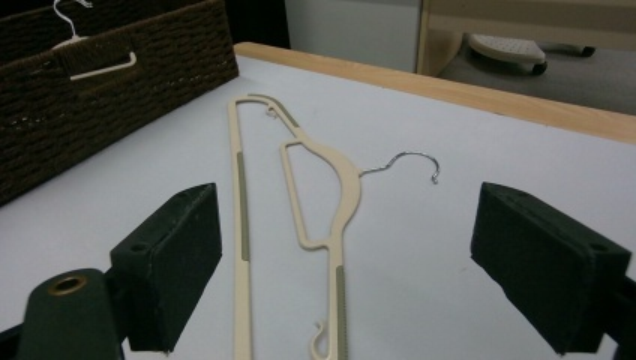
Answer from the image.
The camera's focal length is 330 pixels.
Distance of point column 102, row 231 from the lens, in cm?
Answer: 30.8
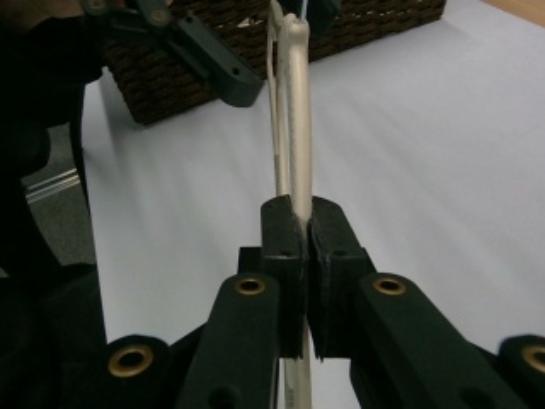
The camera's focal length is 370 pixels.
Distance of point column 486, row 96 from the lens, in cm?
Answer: 34.3
